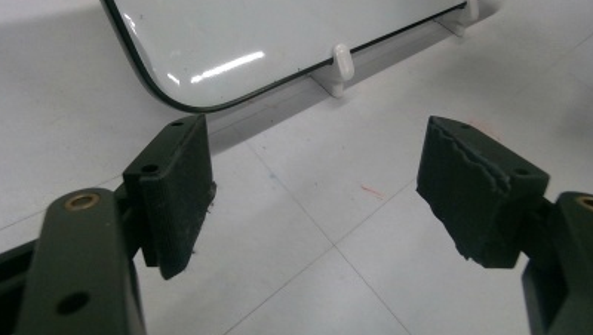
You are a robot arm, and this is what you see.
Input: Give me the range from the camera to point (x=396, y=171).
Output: Around 0.197 m.
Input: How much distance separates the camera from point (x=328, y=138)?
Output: Around 0.200 m.
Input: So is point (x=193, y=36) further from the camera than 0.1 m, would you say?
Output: Yes.
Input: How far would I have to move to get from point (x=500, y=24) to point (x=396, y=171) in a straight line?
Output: Around 0.260 m.
